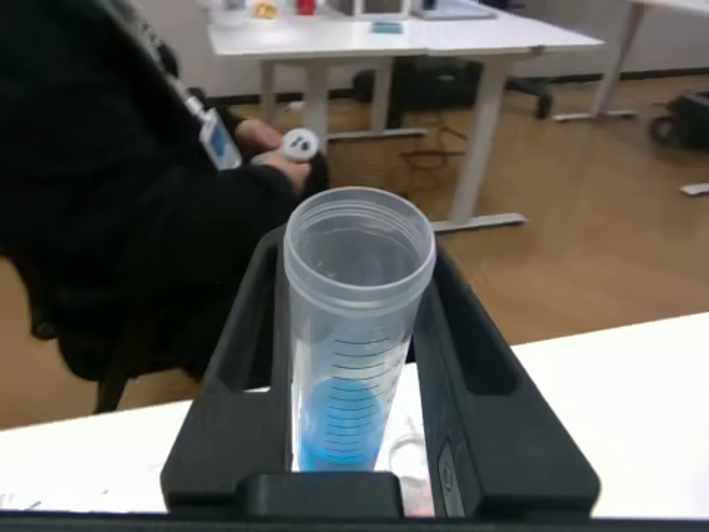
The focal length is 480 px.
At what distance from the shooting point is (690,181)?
8.024ft

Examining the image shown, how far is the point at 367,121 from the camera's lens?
285.4 cm

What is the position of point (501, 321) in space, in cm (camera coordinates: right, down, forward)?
(45.3, 17.2, 154.2)

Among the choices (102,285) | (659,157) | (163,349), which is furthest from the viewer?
(659,157)

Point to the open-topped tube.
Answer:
(349,340)

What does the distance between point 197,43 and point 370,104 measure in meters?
1.125

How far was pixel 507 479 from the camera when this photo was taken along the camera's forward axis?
76 millimetres

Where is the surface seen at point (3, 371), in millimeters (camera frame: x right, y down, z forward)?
(-965, 291, 1213)

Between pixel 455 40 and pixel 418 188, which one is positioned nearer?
pixel 455 40

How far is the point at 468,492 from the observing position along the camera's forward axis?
0.257ft

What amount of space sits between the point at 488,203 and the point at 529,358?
5.866 ft

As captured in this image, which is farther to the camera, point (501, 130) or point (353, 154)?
point (501, 130)

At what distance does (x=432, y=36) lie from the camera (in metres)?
1.493

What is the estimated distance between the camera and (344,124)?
2.791m

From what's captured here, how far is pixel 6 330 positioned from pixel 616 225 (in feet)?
7.433

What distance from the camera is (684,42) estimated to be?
380.2 centimetres

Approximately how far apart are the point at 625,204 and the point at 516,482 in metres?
2.445

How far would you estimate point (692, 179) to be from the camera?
2462 mm
